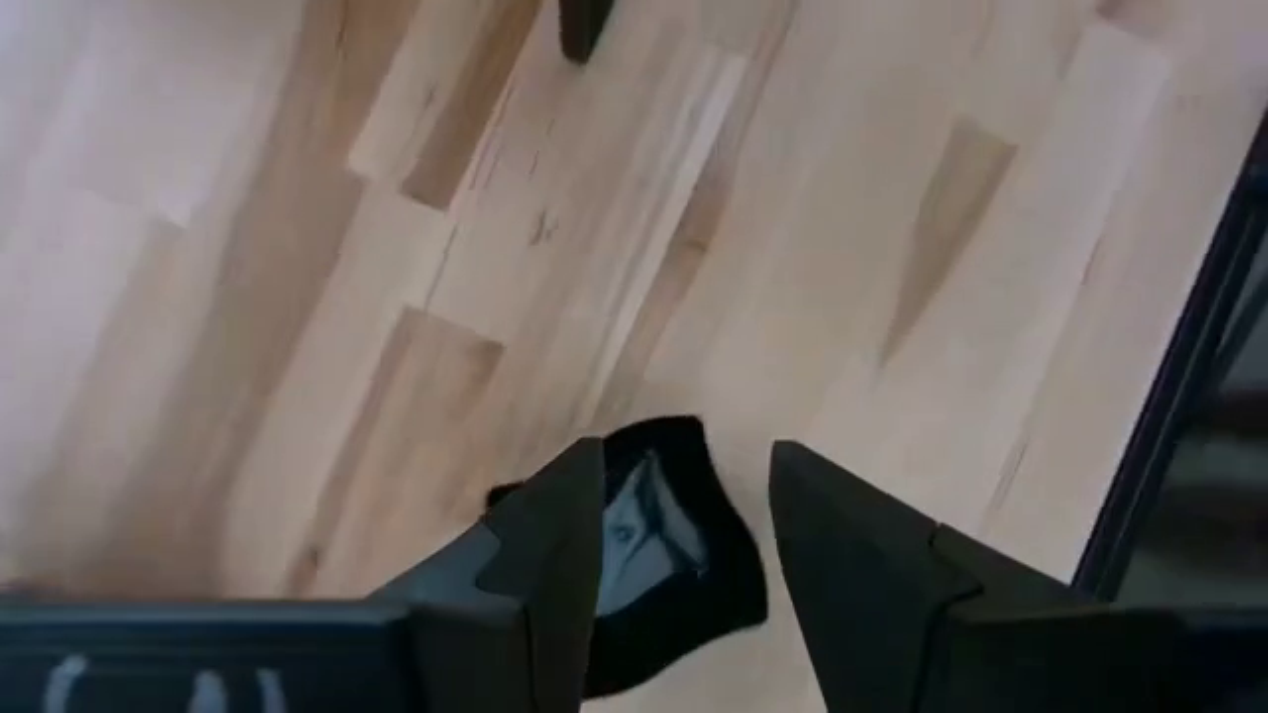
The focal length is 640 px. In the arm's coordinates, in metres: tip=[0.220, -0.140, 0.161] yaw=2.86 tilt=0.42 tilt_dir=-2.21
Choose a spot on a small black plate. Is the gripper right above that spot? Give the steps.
Small black plate: at (664, 545)
Where the gripper would land: (605, 426)
Offset right in the picture ~ 0.024 m
Offset up in the picture ~ -0.049 m
Picture right, in the arm's axes = (cos(yaw), sin(yaw)) = (cos(2.86), sin(2.86)) = (-0.961, 0.278)
Picture up, in the arm's axes = (-sin(yaw), cos(yaw)) = (-0.278, -0.961)
Move = offset right * picture right + offset up * picture up = 0.024 * (-0.961, 0.278) + (-0.049) * (-0.278, -0.961) = (-0.009, 0.054) m
Goal = tip + move = (0.220, -0.140) + (-0.009, 0.054) = (0.211, -0.086) m
Length of the move = sqrt((-0.009)**2 + 0.054**2) = 0.055 m
Lined up (within 0.02 m)? 0.055 >= 0.02, so no
